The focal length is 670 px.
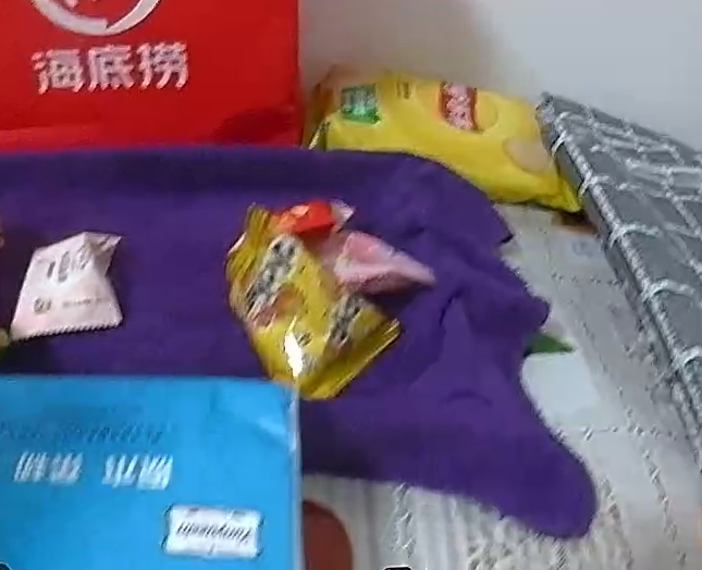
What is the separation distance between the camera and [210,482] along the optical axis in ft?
0.620

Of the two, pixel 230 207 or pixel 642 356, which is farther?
pixel 230 207

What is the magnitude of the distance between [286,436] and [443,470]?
0.079 metres

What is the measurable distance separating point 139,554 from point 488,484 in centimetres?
14.4

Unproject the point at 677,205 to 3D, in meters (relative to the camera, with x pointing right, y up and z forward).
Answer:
(0.242, 0.067, 0.453)

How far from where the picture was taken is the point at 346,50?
1.640ft

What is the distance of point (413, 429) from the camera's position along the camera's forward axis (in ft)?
0.814

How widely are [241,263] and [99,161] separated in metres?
0.144

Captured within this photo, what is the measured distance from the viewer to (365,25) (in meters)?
0.490

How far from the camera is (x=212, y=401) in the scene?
213mm

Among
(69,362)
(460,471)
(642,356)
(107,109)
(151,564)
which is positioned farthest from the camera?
(107,109)

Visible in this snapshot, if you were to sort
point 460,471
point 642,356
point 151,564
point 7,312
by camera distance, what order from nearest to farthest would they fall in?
point 151,564
point 460,471
point 7,312
point 642,356

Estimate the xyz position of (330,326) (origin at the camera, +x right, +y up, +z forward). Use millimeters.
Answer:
(-9, -18, 288)

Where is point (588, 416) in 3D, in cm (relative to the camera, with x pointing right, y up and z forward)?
(11.6, -5.7, 30.5)

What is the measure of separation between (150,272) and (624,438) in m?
0.257

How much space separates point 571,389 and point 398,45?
0.305 m

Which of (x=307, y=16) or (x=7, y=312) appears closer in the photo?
(x=7, y=312)

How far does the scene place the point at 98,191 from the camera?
39.9cm

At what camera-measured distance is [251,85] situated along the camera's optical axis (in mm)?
382

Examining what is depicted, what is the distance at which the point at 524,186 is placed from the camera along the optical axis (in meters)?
0.437

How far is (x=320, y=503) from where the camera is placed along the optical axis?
255 millimetres

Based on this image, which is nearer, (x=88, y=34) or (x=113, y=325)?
(x=113, y=325)

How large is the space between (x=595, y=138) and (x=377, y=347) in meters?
0.239
